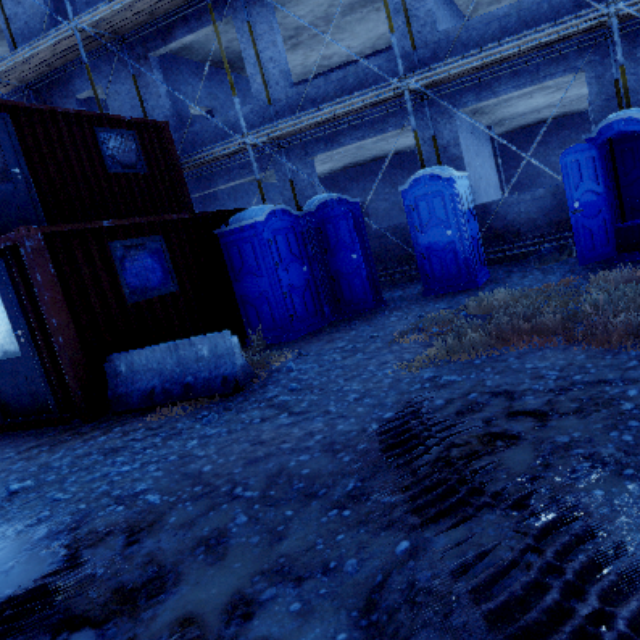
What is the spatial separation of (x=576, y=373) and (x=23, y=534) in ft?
14.7

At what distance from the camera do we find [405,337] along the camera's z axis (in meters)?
6.85

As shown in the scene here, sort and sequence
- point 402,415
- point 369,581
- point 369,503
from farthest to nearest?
point 402,415 > point 369,503 > point 369,581

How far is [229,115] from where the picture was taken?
14.4 metres

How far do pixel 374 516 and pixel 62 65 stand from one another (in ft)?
57.9

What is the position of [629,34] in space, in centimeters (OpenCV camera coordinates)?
(634, -585, 961)

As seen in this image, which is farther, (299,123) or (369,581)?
(299,123)

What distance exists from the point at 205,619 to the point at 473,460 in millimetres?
1709

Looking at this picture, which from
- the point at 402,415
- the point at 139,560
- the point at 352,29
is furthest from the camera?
the point at 352,29

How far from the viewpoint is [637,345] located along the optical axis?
13.6ft

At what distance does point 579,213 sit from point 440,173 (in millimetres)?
2651

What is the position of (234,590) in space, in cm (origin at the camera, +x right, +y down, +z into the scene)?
(-43, 144, 289)

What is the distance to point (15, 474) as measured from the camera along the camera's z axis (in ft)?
19.4

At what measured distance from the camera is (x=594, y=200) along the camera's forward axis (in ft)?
26.0

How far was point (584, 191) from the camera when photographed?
785 cm

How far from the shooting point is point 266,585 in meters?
2.86

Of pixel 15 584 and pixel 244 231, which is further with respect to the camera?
pixel 244 231

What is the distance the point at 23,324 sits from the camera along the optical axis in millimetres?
7463

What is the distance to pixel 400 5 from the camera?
11579 millimetres

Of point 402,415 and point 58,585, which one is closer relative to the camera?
point 58,585

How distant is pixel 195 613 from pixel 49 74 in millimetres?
17976

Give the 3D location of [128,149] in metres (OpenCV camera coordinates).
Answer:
(-4.07, -3.73, 11.82)

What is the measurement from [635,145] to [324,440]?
7972 mm
